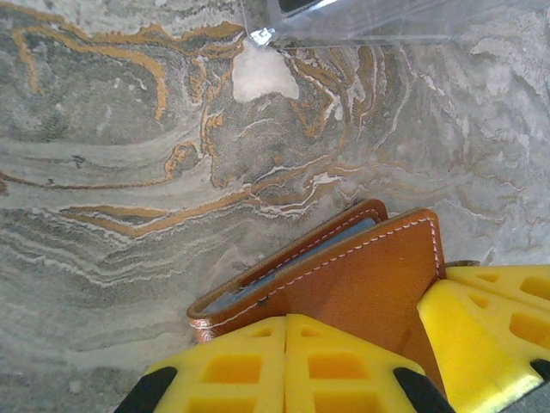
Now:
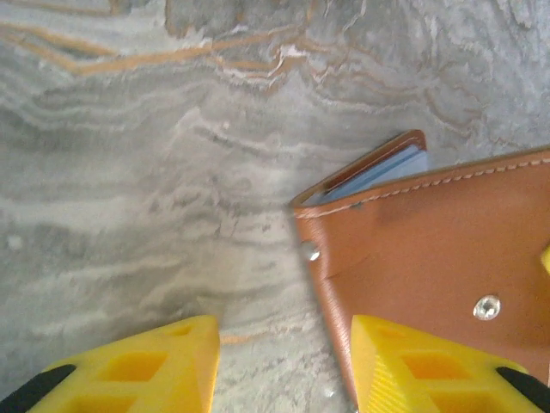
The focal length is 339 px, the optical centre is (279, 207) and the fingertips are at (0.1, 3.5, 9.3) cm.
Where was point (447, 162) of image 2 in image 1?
[478, 250]
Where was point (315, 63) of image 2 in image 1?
[346, 184]
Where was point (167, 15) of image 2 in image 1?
[212, 170]
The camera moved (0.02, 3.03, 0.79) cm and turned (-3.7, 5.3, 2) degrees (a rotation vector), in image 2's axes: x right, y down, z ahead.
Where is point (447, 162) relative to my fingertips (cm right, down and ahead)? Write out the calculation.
Same point in image 1: (478, 250)
Lens distortion: small
With the camera's turn undone = (478, 250) rotated by (3.7, -5.3, -2) degrees = (438, 220)
Parallax in y = 220 - 162 = 58 px
Pixels from centre = 220 - 207 = 13 px
Depth = (focal length · move down - pixels from centre · move ahead) / parallax = (339 · 3.03 - 13 · 0.79) / 58 = (1027.17 - 10.27) / 58 = 1016.9 / 58 = 17.5 cm
Right of the camera = (x - centre x) · depth / focal length = (447 - 279) · 17.5 / 339 = 8.7 cm
Down from the camera = (y - centre y) · depth / focal length = (162 - 207) · 17.5 / 339 = -2.3 cm
Offset = (right, down, depth) - fingertips = (8.7, -2.3, 17.5) - (0.1, 3.5, 9.3) = (8.6, -5.8, 8.2) cm
If I closed now, would that point be between the fingertips? no
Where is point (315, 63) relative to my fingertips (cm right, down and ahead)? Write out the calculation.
Same point in image 1: (346, 184)
Lens distortion: small
With the camera's turn undone = (346, 184) rotated by (3.7, -5.3, -2) degrees = (313, 161)
Parallax in y = 161 - 63 = 98 px
Pixels from centre = 161 - 207 = -46 px
Depth = (focal length · move down - pixels from centre · move ahead) / parallax = (339 · 3.03 - (-46) · 0.79) / 98 = (1027.17 - (-36.34)) / 98 = 1063.51 / 98 = 10.9 cm
Right of the camera = (x - centre x) · depth / focal length = (315 - 279) · 10.9 / 339 = 1.2 cm
Down from the camera = (y - centre y) · depth / focal length = (63 - 207) · 10.9 / 339 = -4.6 cm
Offset = (right, down, depth) - fingertips = (1.2, -4.6, 10.9) - (0.1, 3.5, 9.3) = (1.1, -8.1, 1.6) cm
If I closed now, would that point be between the fingertips? no
